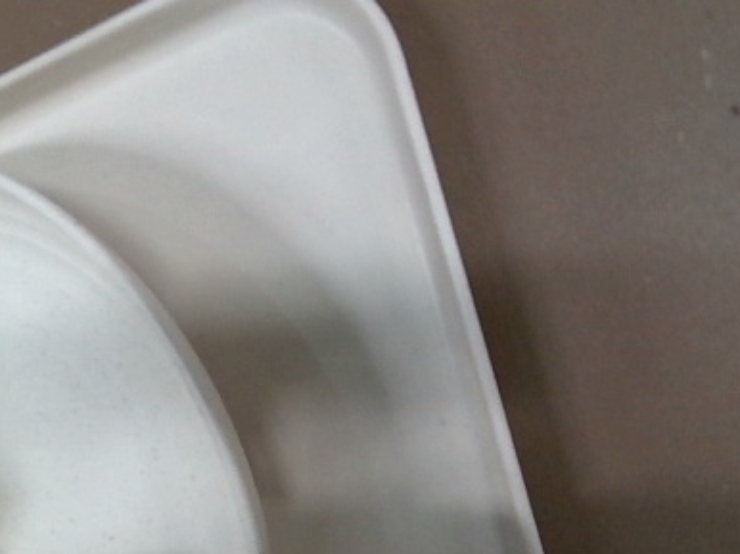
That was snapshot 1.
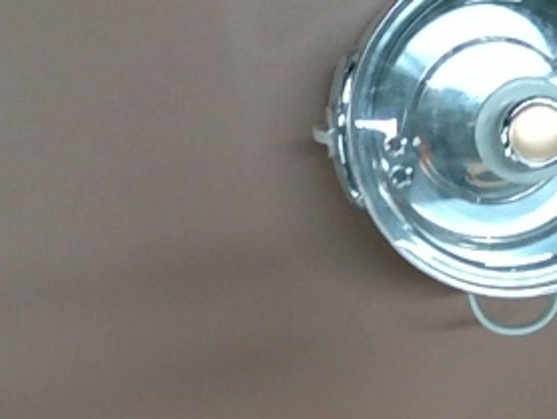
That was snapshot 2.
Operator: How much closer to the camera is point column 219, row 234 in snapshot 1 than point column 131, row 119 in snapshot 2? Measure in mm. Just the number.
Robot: 504
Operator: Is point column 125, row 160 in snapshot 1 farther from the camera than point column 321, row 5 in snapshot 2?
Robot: No
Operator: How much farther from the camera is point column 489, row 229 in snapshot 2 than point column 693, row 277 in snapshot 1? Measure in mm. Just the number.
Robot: 436
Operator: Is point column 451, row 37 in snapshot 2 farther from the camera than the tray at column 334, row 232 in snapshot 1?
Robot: Yes
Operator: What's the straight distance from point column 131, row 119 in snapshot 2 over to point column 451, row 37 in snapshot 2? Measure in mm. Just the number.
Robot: 275
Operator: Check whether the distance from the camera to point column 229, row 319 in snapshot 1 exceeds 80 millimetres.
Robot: Yes
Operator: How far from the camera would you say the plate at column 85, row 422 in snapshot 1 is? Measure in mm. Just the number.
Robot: 169
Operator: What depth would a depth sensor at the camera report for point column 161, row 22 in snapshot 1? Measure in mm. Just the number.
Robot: 173
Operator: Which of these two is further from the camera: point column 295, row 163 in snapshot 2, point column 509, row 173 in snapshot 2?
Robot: point column 295, row 163 in snapshot 2
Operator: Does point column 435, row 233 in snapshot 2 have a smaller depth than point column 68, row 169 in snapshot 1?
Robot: No
